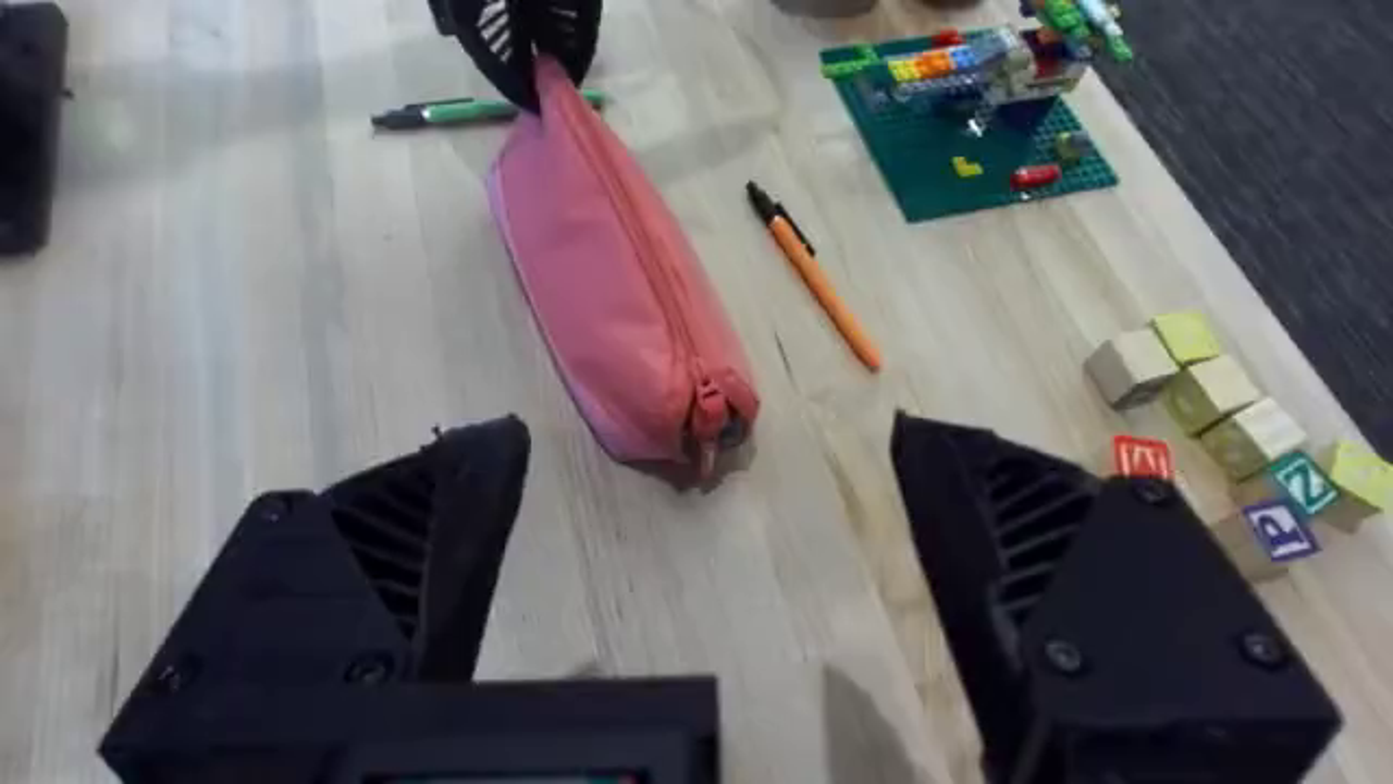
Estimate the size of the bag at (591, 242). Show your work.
Real span ≈ 21.3 cm
Opposite edges: (527, 113), (707, 473)
Apparent span = sqrt((707 - 527)^2 + (473 - 113)^2) = 402 px
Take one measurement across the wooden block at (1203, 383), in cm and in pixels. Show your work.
Real span ≈ 3.2 cm
Opposite edges: (1193, 364), (1223, 417)
Apparent span = sqrt((1223 - 1193)^2 + (417 - 364)^2) = 61 px
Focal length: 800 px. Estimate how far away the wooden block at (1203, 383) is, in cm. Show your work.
Distance = focal length * real span / apparent span = 800 * 3.2 / 61 = 42.0 cm
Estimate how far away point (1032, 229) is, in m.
0.515
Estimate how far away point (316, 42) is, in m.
0.537
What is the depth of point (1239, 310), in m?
0.498
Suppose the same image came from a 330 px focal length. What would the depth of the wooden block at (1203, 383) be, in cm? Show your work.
Distance = focal length * real span / apparent span = 330 * 3.2 / 61 = 17.3 cm
